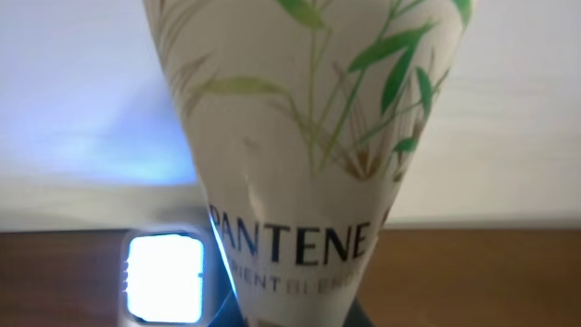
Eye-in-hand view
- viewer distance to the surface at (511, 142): 0.223 metres
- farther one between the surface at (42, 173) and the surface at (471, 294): The surface at (42, 173)
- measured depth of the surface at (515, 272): 0.283 metres
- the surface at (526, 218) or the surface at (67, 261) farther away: The surface at (67, 261)
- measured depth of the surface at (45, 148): 0.301 metres
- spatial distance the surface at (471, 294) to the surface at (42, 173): 0.463 metres
